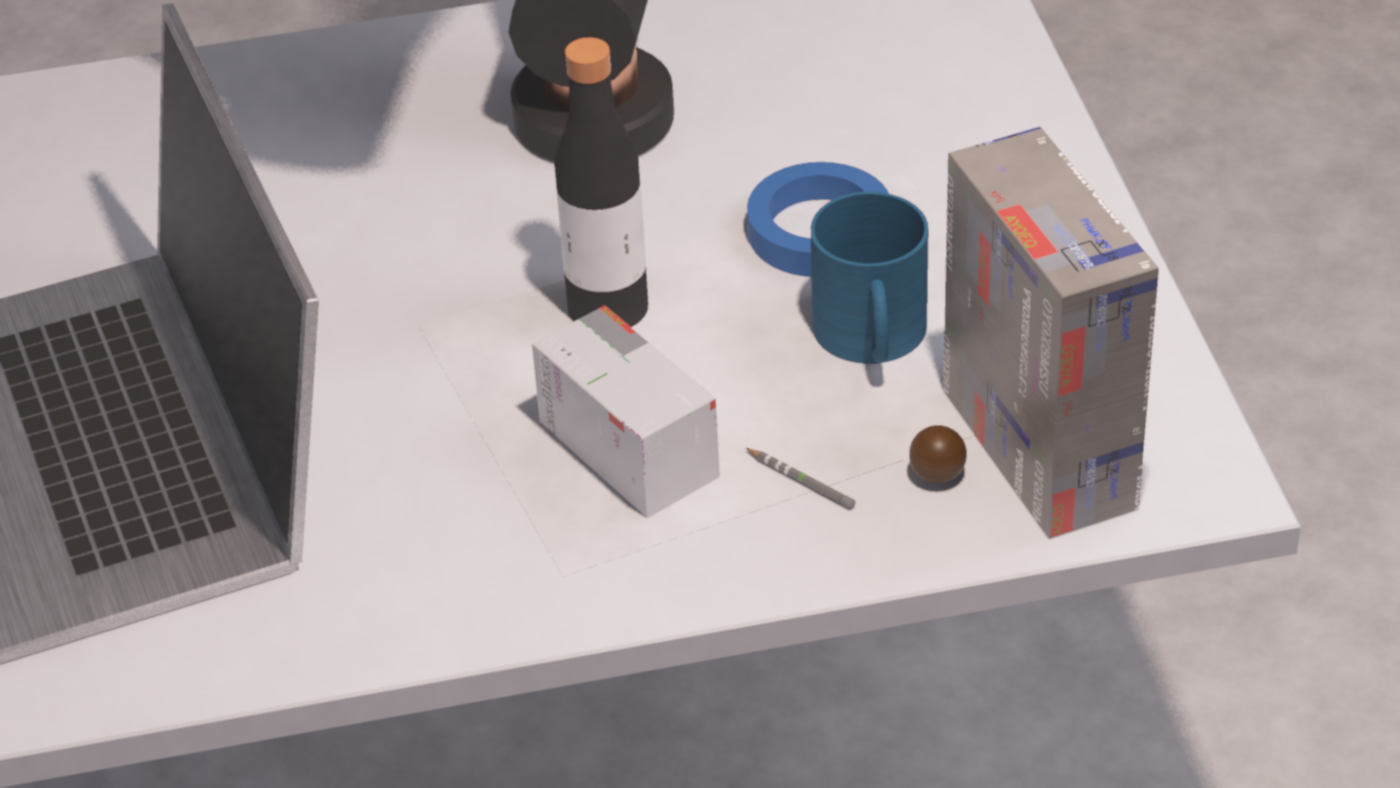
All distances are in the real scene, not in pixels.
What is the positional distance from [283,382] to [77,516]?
202 mm

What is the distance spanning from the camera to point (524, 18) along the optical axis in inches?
86.63

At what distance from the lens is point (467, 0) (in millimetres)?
3576

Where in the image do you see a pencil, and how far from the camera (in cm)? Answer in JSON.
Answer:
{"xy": [803, 478], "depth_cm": 200.1}

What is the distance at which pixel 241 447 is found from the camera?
2038 mm

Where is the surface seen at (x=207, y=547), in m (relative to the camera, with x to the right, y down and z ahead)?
(-0.332, 0.103, 1.967)

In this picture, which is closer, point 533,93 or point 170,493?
point 170,493

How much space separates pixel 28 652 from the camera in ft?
6.28

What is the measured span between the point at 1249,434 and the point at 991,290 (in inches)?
9.25

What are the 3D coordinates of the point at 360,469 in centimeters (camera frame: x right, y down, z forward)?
(-23.7, 5.3, 203.5)

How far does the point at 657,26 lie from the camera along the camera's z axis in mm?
2415

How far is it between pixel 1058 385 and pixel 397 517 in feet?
1.53

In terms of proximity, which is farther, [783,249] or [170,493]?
[783,249]

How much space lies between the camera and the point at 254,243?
192.0 cm

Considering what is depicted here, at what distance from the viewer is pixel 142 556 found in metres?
1.96

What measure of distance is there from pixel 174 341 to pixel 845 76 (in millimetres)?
591

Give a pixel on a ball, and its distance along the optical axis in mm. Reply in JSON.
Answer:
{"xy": [937, 454], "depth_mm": 1974}

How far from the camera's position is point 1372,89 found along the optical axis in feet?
11.05
